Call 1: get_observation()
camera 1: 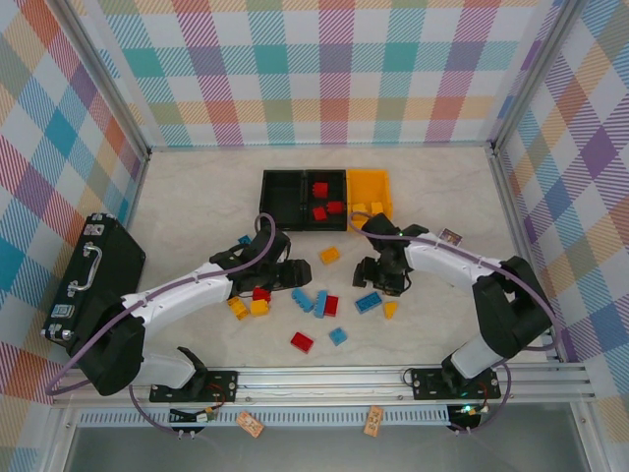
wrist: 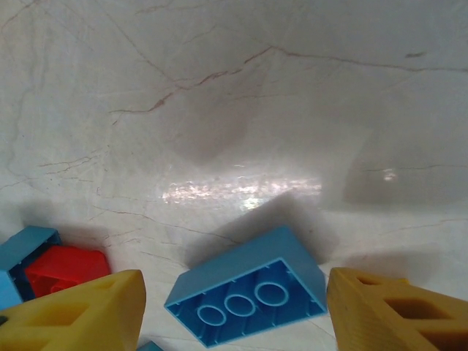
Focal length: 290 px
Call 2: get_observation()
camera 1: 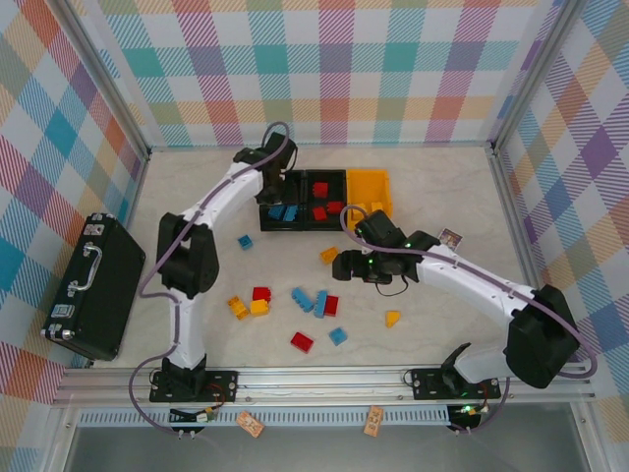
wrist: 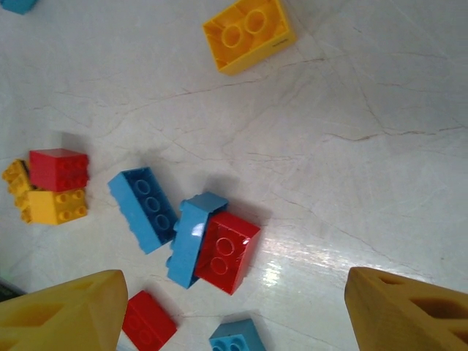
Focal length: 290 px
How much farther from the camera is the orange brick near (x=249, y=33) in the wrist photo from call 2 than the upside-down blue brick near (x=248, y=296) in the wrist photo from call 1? 5 cm
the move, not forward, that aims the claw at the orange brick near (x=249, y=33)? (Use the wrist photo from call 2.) right: 1 cm and up: 7 cm
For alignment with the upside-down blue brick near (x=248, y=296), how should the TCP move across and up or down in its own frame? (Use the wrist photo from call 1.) right: 1 cm and down: 2 cm
